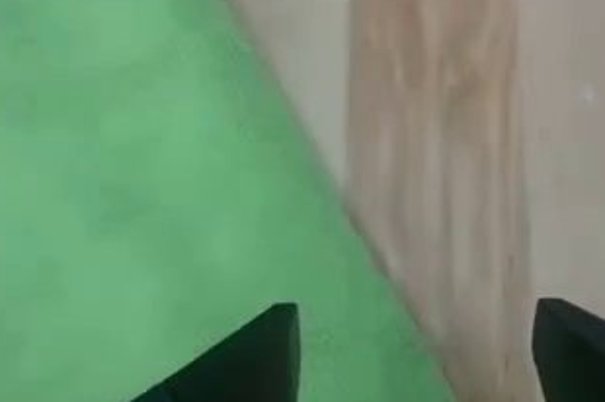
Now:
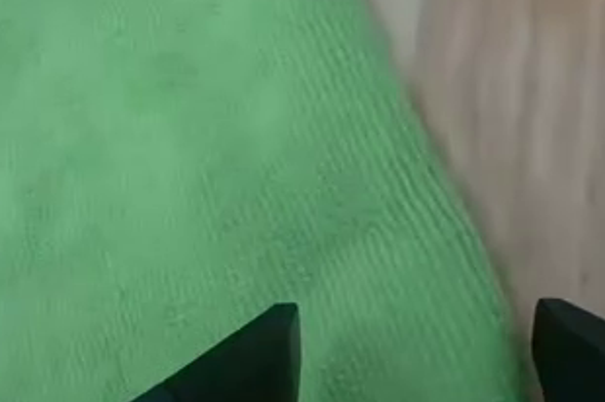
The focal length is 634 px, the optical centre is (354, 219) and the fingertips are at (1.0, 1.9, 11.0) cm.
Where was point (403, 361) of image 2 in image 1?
out of view
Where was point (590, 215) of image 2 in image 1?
[505, 320]
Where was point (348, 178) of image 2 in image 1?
[307, 300]
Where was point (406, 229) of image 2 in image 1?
[364, 341]
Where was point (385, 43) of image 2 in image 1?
[324, 173]
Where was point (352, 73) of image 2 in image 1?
[301, 202]
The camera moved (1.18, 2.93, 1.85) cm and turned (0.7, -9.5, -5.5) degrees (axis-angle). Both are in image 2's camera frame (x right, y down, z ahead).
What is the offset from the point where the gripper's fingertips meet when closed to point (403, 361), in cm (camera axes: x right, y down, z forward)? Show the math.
Match in image 1: out of view, so can't triangulate
Depth ~ 11.6 cm
Right of the camera = (x - centre x) * depth / focal length = (403 - 354) * 11.6 / 634 = 0.9 cm
Down from the camera = (y - centre y) * depth / focal length = (361 - 219) * 11.6 / 634 = 2.6 cm
From the fingertips = (right, down, depth) - fingertips = (0.9, 2.6, 11.6) - (1.0, 1.9, 11.0) = (-0.1, 0.7, 0.6) cm
Is that point where the fingertips would close? yes
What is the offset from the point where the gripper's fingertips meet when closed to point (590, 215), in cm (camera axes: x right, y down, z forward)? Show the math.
Match in image 1: (505, 320)
Lens distortion: small
With the camera's turn undone = (505, 320) rotated by (-0.7, 9.5, 5.5) degrees = (610, 354)
Disparity in y = 354 - 215 = 139 px
Pixels from centre = 354 - 219 = 135 px
Depth = (focal length * move down - pixels from centre * move ahead) / disparity = (634 * 2.93 - 135 * 1.85) / 139 = (1857.62 - 249.75) / 139 = 1607.87 / 139 = 11.6 cm
Right of the camera = (x - centre x) * depth / focal length = (590 - 354) * 11.6 / 634 = 4.3 cm
Down from the camera = (y - centre y) * depth / focal length = (215 - 219) * 11.6 / 634 = -0.1 cm
From the fingertips = (right, down, depth) - fingertips = (4.3, -0.1, 11.6) - (1.0, 1.9, 11.0) = (3.3, -2.0, 0.6) cm
Is that point where the fingertips would close? maybe
